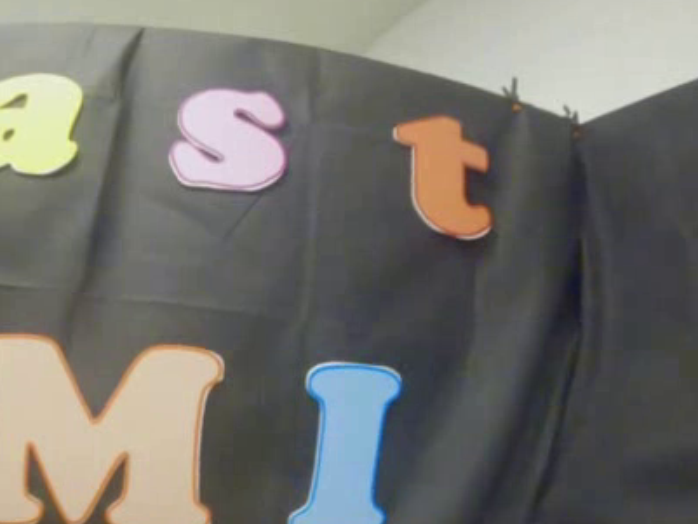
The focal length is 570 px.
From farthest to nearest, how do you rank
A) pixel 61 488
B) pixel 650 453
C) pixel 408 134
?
pixel 408 134
pixel 650 453
pixel 61 488

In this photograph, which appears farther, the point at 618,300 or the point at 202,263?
the point at 618,300

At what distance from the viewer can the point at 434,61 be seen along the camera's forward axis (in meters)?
2.241

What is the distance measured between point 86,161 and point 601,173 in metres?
1.372

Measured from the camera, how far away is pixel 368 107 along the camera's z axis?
134.4 centimetres

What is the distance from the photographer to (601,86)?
169.7 cm

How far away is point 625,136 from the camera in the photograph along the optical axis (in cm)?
151.1

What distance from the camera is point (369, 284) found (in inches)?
42.34

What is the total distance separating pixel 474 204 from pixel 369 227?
1.116ft

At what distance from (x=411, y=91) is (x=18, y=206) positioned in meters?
1.039

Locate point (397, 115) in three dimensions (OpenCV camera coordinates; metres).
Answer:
(0.140, -0.417, 1.378)

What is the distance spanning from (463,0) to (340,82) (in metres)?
1.365

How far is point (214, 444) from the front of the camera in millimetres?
807

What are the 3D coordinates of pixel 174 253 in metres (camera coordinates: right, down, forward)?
(-0.301, -0.022, 0.951)

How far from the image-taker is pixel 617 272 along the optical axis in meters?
1.309

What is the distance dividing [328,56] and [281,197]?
1.825ft

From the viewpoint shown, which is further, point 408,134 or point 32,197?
point 408,134

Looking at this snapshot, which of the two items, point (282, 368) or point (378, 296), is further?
point (378, 296)

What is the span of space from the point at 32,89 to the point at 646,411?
1.467 metres

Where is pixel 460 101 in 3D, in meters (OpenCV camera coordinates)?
(0.343, -0.526, 1.553)

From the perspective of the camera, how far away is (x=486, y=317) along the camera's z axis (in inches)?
46.07

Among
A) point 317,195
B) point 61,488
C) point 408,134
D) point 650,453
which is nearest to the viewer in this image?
point 61,488

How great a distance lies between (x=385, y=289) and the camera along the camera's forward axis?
3.561 feet
